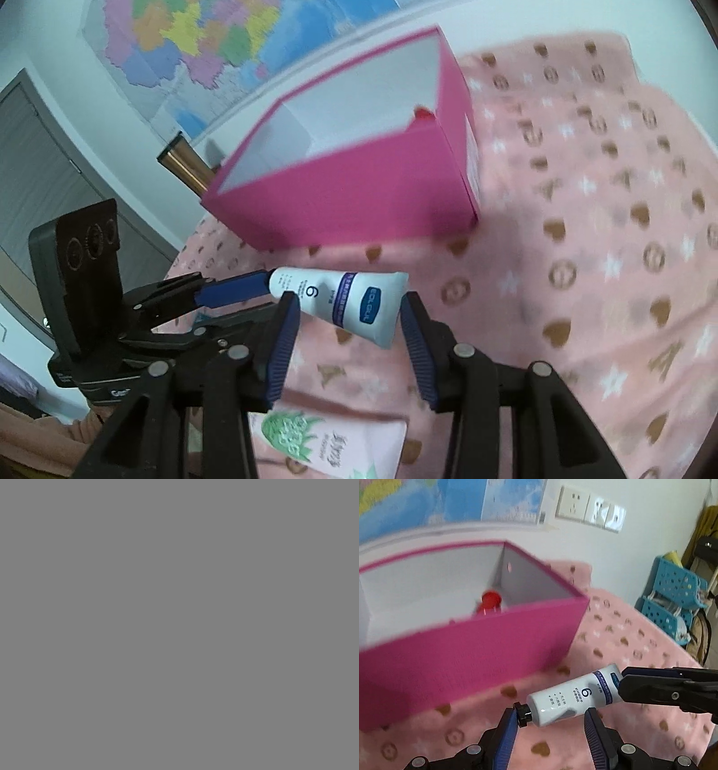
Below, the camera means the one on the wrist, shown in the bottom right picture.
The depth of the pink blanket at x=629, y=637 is 34.0 cm.
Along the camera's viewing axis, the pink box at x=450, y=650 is 14.3 cm out.
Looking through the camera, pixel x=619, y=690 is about 13.8 cm away.
